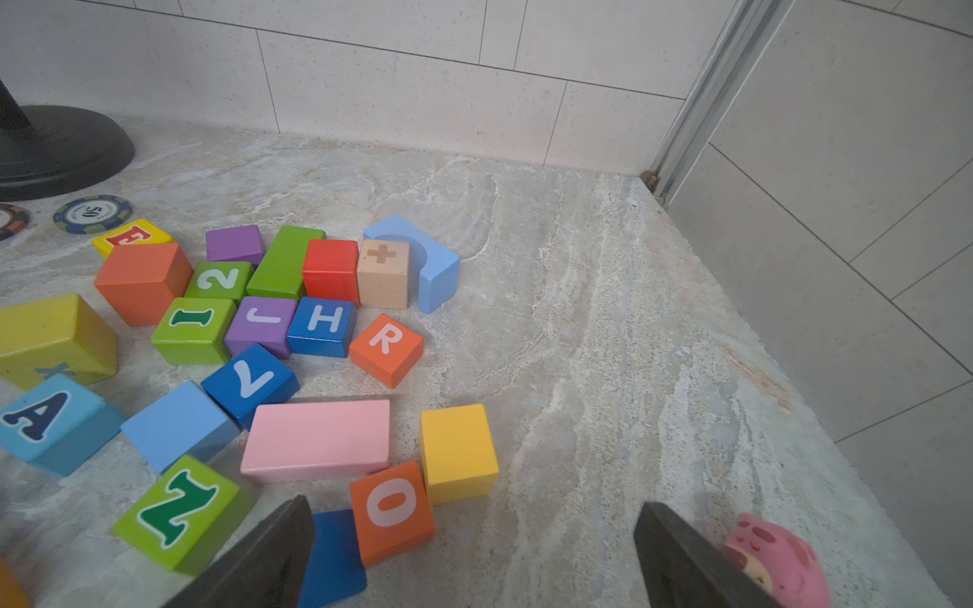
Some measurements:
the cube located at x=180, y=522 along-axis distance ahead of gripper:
17 millimetres
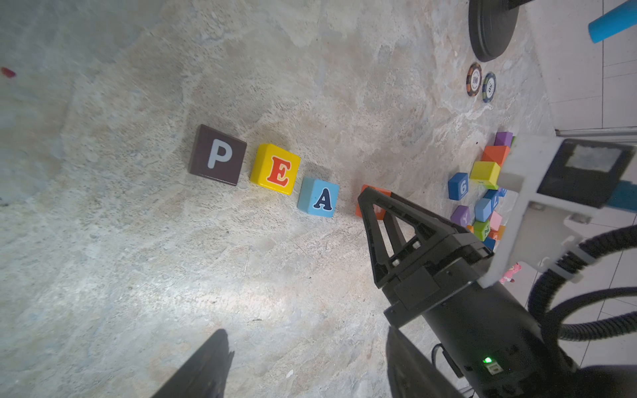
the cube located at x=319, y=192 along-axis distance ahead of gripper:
110 millimetres
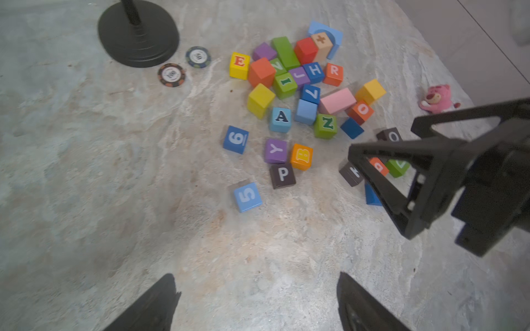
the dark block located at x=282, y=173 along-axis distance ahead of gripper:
165 millimetres
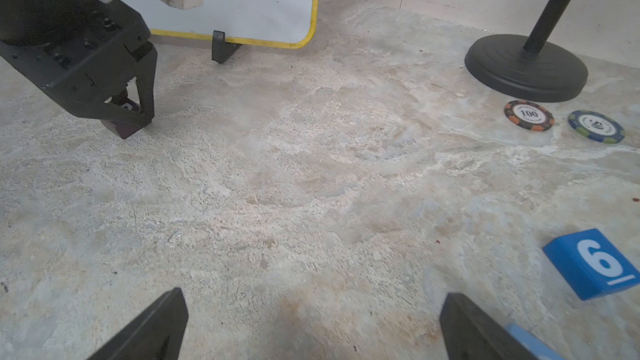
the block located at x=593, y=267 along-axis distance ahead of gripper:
45 millimetres
